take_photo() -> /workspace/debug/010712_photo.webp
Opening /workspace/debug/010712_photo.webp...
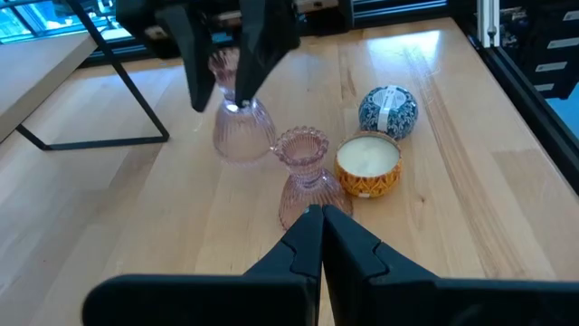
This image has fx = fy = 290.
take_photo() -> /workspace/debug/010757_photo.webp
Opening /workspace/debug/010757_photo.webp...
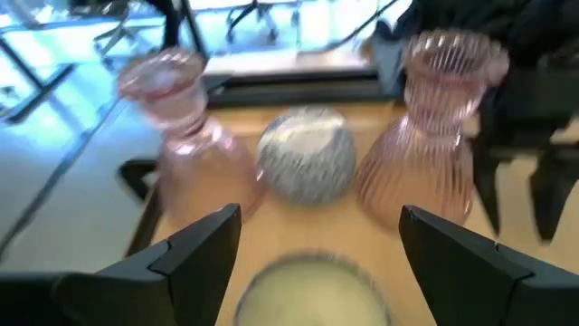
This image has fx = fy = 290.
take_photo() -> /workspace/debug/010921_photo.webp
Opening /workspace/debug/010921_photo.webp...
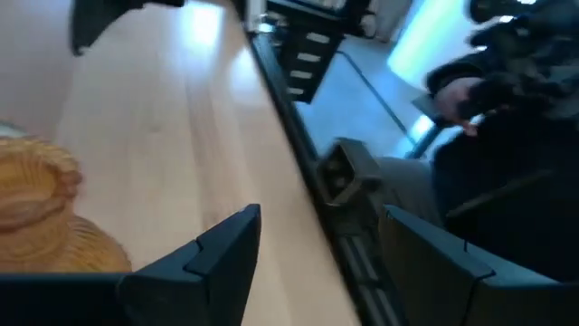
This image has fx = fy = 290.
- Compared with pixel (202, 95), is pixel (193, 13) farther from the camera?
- Yes
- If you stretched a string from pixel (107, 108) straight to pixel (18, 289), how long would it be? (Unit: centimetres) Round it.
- It comes to 25 centimetres.
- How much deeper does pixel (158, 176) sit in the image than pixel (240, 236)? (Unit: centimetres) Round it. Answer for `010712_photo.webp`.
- Looks like 7 centimetres.
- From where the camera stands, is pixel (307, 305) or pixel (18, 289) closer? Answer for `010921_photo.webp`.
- Pixel (18, 289), it seems.
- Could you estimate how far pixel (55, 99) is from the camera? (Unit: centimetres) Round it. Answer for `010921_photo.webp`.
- Pixel (55, 99) sits about 23 centimetres away.
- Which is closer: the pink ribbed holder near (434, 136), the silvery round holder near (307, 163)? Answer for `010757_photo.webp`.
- The pink ribbed holder, by the look of it.
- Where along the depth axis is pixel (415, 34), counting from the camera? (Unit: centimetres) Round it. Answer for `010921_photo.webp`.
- Around 311 centimetres.
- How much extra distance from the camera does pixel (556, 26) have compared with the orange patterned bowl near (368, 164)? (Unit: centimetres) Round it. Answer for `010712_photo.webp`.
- Looks like 20 centimetres.
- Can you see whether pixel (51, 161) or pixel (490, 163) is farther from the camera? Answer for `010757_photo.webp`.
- Farther: pixel (51, 161)
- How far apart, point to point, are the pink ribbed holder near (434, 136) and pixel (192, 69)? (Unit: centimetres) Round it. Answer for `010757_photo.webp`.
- The distance is about 11 centimetres.
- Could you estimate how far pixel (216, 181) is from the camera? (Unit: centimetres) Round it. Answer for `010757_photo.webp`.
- Close to 16 centimetres.
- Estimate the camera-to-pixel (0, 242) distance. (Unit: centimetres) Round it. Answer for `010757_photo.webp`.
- Pixel (0, 242) sits about 138 centimetres away.
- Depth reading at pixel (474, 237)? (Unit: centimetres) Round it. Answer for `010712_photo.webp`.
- The camera is 24 centimetres from pixel (474, 237).
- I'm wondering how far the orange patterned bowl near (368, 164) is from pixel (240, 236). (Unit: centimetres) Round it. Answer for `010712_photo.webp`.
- Around 13 centimetres.
